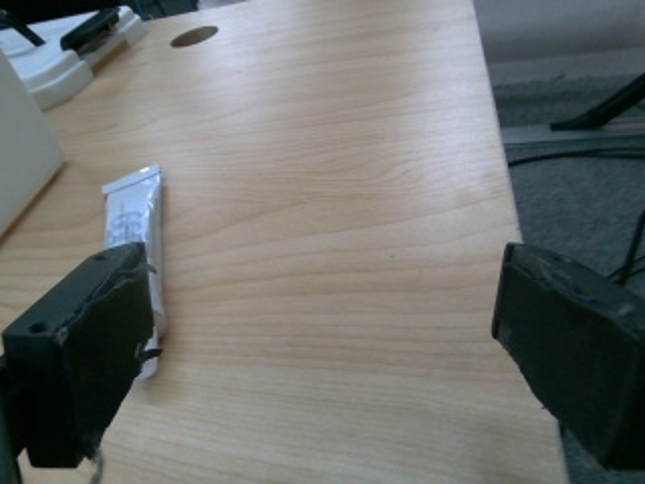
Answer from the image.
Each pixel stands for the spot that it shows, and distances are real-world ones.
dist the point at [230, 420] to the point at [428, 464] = 5.8 centimetres.
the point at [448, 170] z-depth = 20.1 centimetres.
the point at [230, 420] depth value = 13.2 centimetres.
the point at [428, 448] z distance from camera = 11.8 centimetres.
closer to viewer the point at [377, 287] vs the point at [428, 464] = The point at [428, 464].
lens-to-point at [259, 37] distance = 38.0 centimetres.
